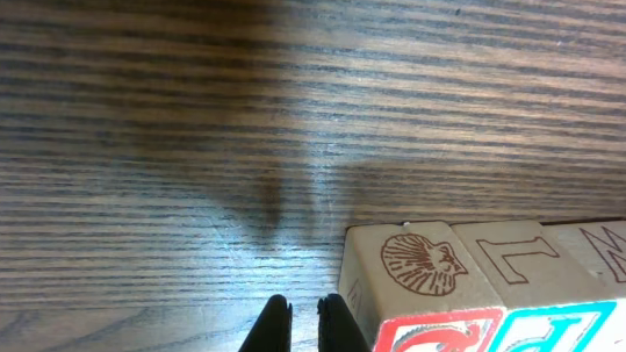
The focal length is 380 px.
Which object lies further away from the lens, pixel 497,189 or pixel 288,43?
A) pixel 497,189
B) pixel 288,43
A

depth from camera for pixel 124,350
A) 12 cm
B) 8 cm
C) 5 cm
A

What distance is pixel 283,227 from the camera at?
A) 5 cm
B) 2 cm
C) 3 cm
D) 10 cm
D

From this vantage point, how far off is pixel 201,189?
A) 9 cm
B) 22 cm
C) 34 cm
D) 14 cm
A

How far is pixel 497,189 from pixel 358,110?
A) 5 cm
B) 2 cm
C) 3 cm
A

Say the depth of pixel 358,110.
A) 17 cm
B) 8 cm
B

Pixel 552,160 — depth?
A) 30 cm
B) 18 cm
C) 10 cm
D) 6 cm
C

